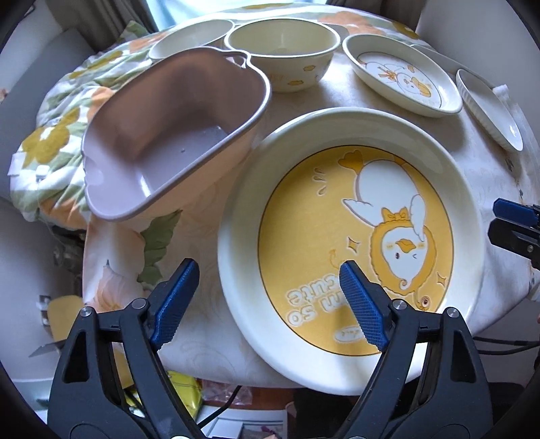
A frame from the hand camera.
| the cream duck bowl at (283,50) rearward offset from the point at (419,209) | 6 cm. |
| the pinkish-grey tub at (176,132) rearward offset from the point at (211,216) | 3 cm. |
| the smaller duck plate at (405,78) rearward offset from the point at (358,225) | 7 cm. |
